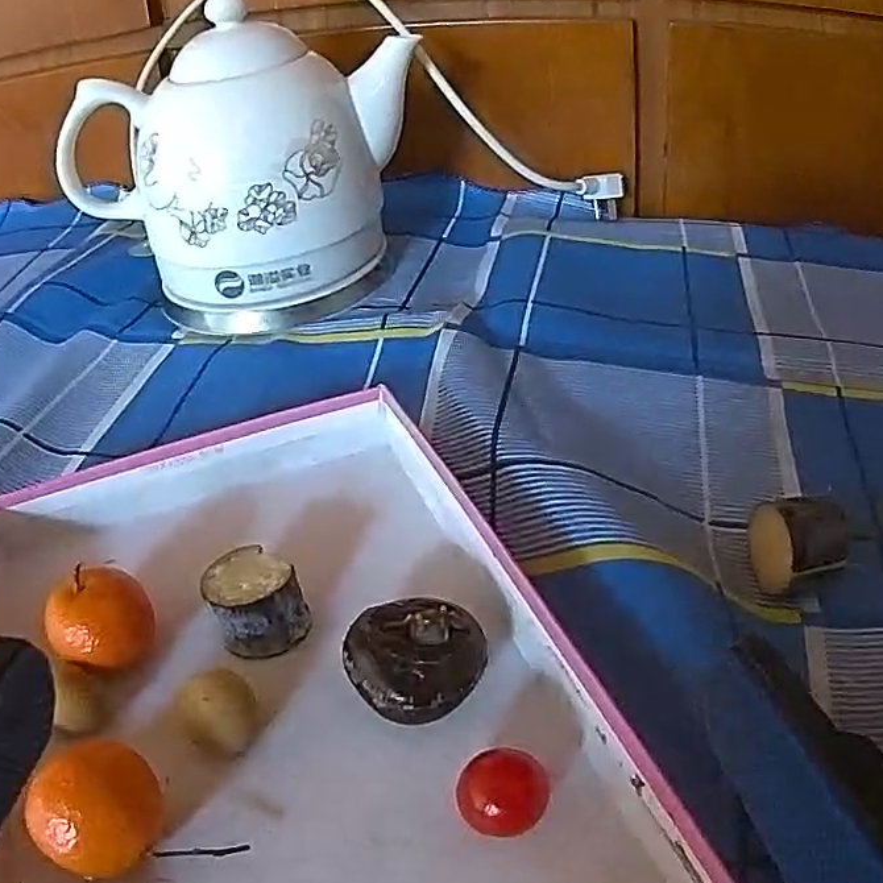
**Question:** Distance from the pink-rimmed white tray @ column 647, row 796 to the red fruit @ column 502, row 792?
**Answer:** roughly 1.6 inches

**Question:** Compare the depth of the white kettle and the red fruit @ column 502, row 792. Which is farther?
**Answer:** the white kettle

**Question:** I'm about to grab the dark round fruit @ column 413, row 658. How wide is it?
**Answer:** roughly 1.7 inches

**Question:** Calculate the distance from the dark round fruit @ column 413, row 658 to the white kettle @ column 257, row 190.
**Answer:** roughly 11.3 inches

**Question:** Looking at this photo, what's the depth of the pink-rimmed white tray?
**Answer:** roughly 7.5 inches

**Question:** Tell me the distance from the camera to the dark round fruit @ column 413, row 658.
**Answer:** roughly 9.4 inches

